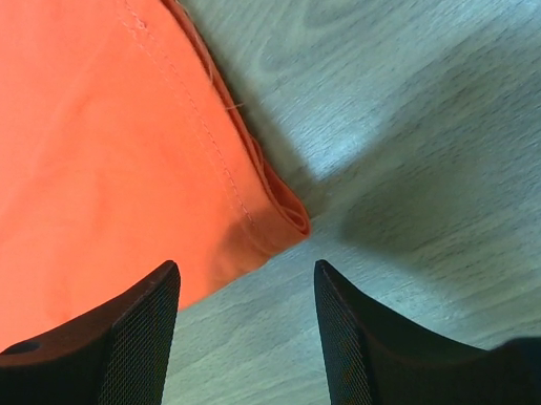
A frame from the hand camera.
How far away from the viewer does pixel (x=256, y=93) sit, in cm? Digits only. 16.0
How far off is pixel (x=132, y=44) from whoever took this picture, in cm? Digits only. 17.9
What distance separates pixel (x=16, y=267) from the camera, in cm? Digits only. 27.8
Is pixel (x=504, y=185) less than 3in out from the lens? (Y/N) N
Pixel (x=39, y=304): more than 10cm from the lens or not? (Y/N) Y
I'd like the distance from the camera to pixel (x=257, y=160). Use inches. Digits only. 6.3
